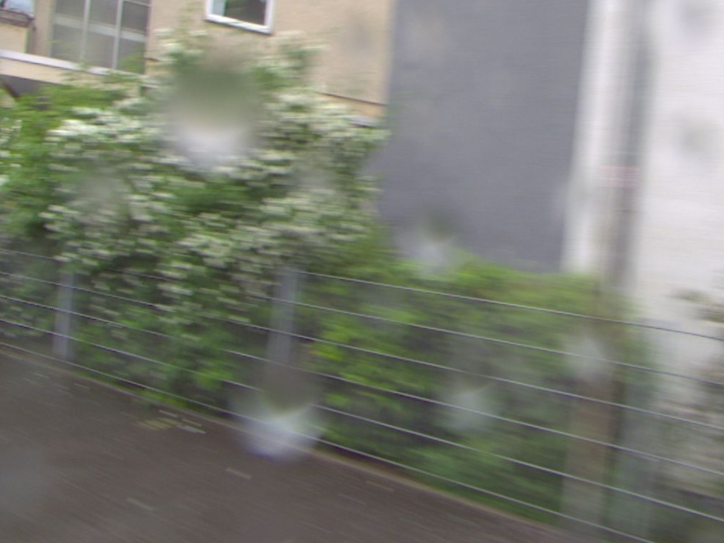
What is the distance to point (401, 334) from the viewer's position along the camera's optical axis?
182 inches

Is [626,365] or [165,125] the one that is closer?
[626,365]

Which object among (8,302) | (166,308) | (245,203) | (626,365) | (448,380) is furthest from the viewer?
(8,302)

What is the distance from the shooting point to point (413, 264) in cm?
570

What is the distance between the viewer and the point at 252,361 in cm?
550

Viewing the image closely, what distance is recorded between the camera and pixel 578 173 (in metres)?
5.94

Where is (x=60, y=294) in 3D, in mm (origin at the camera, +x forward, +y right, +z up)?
(6961, -2475, -187)

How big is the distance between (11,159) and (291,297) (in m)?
4.86

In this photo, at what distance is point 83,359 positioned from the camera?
284 inches

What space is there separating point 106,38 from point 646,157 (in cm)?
1861

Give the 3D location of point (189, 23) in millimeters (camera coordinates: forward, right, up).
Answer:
(6508, -1358, 1937)

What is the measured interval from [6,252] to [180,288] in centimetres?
290

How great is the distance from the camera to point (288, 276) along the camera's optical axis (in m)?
5.14

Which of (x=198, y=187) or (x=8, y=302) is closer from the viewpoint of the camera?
(x=198, y=187)

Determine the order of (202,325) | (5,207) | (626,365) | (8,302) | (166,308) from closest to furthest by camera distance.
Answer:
(626,365), (202,325), (166,308), (5,207), (8,302)

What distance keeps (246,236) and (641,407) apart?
280 cm

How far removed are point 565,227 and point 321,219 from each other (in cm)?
209

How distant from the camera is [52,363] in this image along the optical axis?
23.4 feet

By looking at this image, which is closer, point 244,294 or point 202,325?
point 244,294

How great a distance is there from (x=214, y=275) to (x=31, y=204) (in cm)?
287

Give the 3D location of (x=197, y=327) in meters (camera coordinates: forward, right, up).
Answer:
(5.78, -1.15, -0.39)

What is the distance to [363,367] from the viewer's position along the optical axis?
4.80 m

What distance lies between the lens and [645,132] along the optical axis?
552cm
